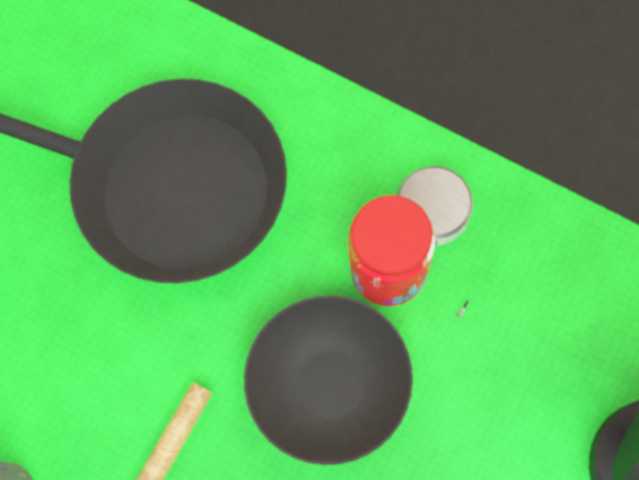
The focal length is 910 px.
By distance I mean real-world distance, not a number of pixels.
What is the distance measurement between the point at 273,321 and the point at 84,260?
0.791 feet

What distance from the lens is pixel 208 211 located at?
1.034 meters

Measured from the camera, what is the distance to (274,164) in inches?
40.24

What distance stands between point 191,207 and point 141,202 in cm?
5.7

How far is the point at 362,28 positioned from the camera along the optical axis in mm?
2082

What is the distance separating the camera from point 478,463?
3.096ft

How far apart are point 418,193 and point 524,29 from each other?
1205 mm

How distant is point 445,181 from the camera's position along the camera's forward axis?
99.7 cm

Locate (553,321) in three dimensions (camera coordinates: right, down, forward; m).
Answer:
(0.257, 0.089, 0.982)

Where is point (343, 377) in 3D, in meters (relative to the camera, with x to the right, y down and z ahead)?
(0.026, 0.148, 0.973)

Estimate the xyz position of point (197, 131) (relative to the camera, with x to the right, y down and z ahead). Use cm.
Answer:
(-14.2, -12.6, 106.3)

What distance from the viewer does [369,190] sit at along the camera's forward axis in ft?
3.398

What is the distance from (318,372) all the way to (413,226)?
20.8cm

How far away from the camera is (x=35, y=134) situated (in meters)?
1.018

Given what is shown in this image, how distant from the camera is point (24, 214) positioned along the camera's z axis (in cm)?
104.9

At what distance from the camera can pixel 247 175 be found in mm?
1044
